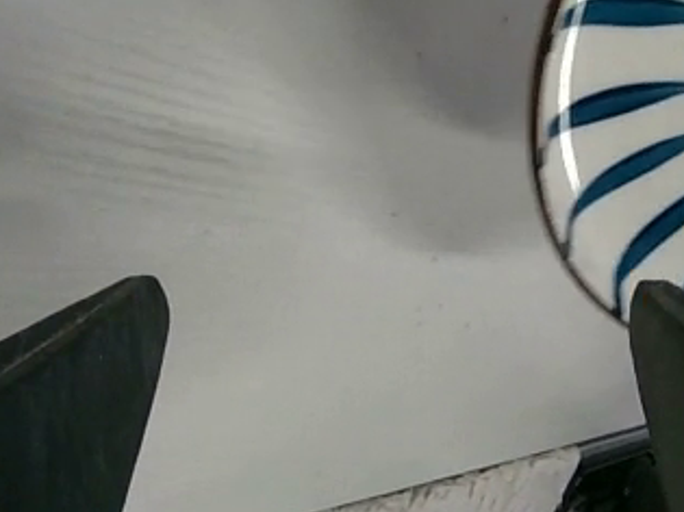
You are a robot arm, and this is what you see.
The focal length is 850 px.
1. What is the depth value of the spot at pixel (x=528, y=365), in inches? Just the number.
15.5
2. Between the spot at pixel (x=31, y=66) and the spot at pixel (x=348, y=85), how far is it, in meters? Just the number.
0.087
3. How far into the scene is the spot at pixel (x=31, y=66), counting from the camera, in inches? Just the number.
6.7
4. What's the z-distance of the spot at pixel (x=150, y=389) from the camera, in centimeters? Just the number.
14.7
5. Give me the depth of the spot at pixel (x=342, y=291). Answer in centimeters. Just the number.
27.2
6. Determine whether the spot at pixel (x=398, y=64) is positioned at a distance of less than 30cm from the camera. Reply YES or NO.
YES
